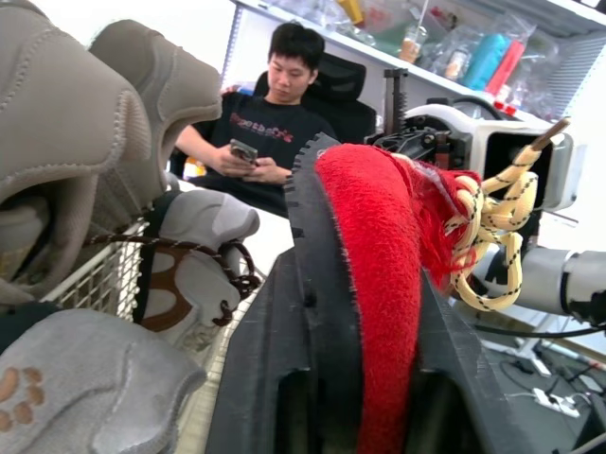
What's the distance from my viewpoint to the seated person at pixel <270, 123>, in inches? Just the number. 50.3
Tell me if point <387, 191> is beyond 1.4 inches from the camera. Yes
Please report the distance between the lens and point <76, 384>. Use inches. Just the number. 4.4
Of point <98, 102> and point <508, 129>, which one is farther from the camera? point <508, 129>
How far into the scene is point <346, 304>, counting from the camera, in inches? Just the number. 2.4
